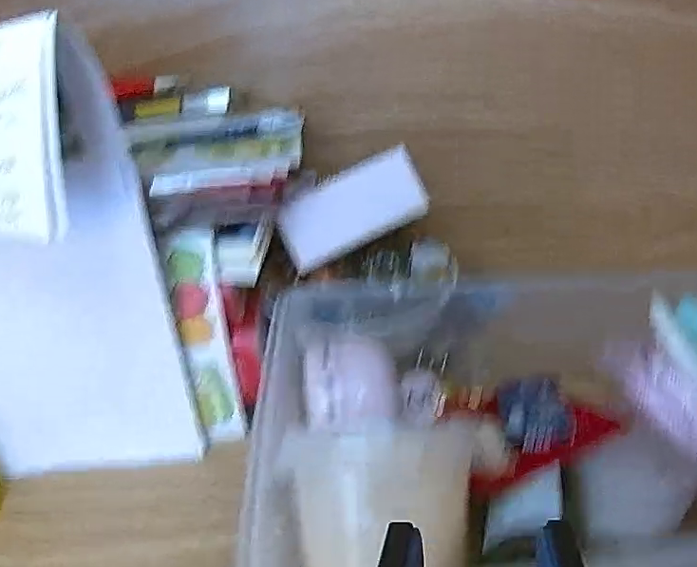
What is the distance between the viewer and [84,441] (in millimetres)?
275

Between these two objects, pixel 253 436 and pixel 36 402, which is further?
pixel 36 402

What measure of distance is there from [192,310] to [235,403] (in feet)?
0.180

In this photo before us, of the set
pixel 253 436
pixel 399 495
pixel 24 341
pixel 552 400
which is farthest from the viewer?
pixel 24 341

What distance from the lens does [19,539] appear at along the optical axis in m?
0.240

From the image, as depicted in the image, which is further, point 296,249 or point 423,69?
point 423,69

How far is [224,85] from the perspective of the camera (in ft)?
1.063

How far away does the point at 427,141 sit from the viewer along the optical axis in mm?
347

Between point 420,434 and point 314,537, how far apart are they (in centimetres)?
4.7

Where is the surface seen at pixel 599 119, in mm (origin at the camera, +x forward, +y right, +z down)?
(341, 154, -111)

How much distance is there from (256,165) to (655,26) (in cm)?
26.1

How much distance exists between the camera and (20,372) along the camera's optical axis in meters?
0.254

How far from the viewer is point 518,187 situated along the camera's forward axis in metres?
0.363

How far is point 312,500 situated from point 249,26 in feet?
0.850

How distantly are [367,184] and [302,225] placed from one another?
3.8 cm

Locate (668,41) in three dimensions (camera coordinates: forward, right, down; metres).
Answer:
(0.314, 0.192, -0.167)

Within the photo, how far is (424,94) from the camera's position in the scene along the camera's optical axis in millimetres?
334

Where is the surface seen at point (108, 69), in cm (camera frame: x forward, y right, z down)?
(31.2, -14.7, -13.0)

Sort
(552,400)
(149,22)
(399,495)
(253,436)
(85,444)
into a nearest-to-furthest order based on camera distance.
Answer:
(399,495) → (253,436) → (552,400) → (85,444) → (149,22)

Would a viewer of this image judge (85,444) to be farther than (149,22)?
No

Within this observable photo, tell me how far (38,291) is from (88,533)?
0.113 m

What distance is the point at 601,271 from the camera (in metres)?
0.391

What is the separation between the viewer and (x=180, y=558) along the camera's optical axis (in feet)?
0.750
